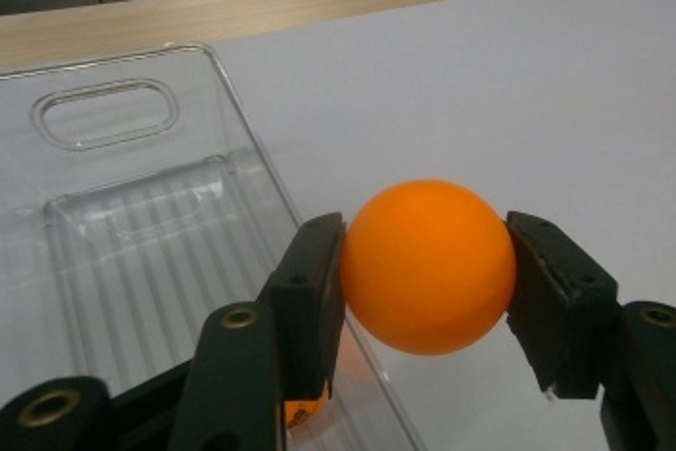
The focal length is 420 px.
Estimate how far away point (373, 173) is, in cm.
25.7
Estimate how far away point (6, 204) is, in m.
0.198
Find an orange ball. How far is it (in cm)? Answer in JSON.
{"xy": [427, 265], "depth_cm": 7.2}
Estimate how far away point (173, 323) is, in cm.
18.9
